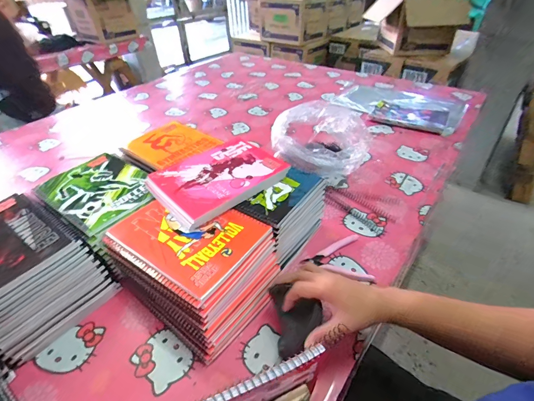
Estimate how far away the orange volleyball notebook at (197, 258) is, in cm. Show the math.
Edges: (104, 237), (271, 228)
Actual size ≈ 24.7 cm
Apparent size = √((271 − 104)² + (237 − 228)²) = 167 px
Focal length ≈ 300 px
Distance from the camera = focal length × actual size ÷ apparent size = 300 × 24.7 ÷ 167 = 44.4 cm
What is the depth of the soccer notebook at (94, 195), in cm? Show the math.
Edges: (62, 216), (142, 169)
Actual size ≈ 16.5 cm
Apparent size = √((142 − 62)² + (216 − 169)²) = 93 px
Distance from the camera = focal length × actual size ÷ apparent size = 300 × 16.5 ÷ 93 = 53.2 cm
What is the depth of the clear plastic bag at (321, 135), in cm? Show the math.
Edges: (270, 139), (372, 139)
Actual size ≈ 24.6 cm
Apparent size = 372 − 270 = 102 px
Distance from the camera = focal length × actual size ÷ apparent size = 300 × 24.6 ÷ 102 = 72.4 cm
